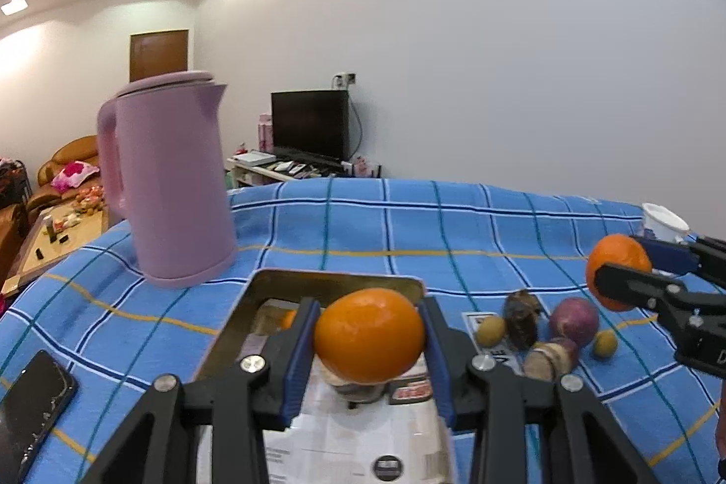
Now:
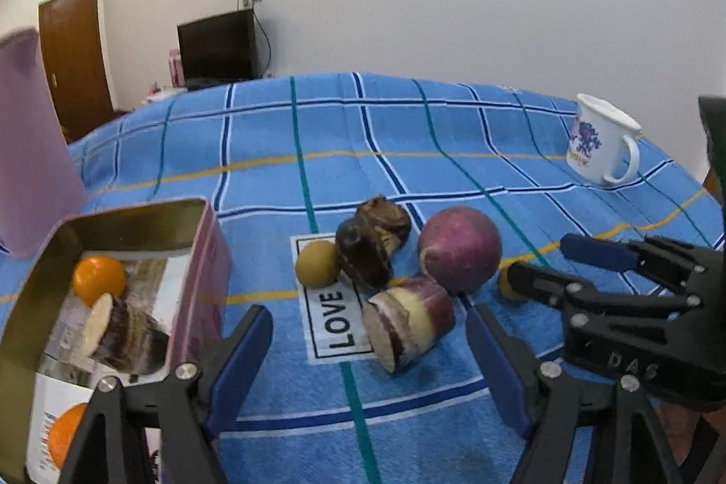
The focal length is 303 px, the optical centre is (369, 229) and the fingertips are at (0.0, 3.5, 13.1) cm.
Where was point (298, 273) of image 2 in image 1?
[477, 337]
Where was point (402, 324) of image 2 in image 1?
[557, 362]
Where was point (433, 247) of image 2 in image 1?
[564, 321]
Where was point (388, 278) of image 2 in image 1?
[535, 341]
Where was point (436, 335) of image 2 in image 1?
[570, 371]
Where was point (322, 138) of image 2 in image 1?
[461, 238]
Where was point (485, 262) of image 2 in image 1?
[591, 331]
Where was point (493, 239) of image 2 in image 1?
[596, 317]
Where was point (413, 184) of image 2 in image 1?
[534, 280]
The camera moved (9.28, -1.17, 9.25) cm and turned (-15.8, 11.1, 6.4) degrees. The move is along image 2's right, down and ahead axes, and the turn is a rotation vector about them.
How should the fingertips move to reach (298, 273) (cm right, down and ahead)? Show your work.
In image 1: (477, 337)
Lens distortion: too large to triangulate
Depth ~ 17.1 cm
Right of the camera = (x - centre x) * depth / focal length = (298 - 369) * 17.1 / 303 = -4.0 cm
Down from the camera = (y - centre y) * depth / focal length = (273 - 229) * 17.1 / 303 = 2.5 cm
Offset = (right, down, depth) - fingertips = (-4.0, 2.5, 17.1) - (0.0, 3.5, 13.1) = (-4.0, -1.0, 4.0) cm
Between the fingers? no
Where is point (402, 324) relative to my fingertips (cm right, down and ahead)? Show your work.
In image 1: (557, 362)
Lens distortion: too large to triangulate
Depth ~ 12.5 cm
Right of the camera ~ 1.4 cm
Down from the camera ~ 4.1 cm
Offset = (right, down, depth) - fingertips = (1.4, 4.1, 12.5) - (0.0, 3.5, 13.1) = (1.4, 0.6, -0.6) cm
Between the fingers? yes
